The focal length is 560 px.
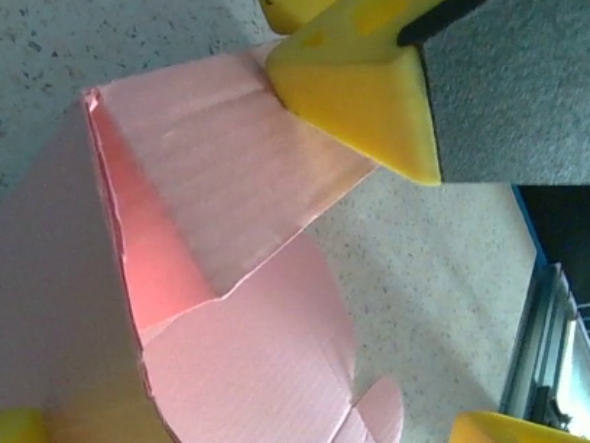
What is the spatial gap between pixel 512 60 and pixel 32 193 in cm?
8.5

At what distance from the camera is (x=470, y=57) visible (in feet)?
0.303

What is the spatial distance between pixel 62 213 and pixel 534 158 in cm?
8.7

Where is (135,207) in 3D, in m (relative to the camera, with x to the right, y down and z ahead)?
(-0.026, -0.002, 0.090)

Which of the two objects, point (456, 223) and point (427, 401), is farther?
point (456, 223)

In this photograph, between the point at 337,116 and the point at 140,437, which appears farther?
the point at 337,116

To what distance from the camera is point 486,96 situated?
0.099 meters

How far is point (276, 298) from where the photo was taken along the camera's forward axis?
0.266 m

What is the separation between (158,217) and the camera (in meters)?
0.090

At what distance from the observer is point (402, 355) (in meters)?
0.350

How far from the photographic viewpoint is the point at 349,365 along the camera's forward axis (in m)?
0.300

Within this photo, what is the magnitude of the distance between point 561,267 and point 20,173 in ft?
2.223

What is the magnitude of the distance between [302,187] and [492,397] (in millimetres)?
389

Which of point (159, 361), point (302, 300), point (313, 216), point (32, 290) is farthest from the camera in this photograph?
point (302, 300)

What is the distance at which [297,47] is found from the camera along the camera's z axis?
113 mm

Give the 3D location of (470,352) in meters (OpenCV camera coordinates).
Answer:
(0.131, 0.098, 0.434)

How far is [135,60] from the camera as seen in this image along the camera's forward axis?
230mm

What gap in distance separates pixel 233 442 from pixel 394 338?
0.487 feet

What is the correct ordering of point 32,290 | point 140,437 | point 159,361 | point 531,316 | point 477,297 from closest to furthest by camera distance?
point 140,437, point 32,290, point 159,361, point 477,297, point 531,316

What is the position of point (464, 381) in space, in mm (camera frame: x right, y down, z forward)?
(121, 114, 413)

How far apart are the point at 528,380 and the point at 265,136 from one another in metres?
0.486

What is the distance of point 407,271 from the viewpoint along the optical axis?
38.2 centimetres
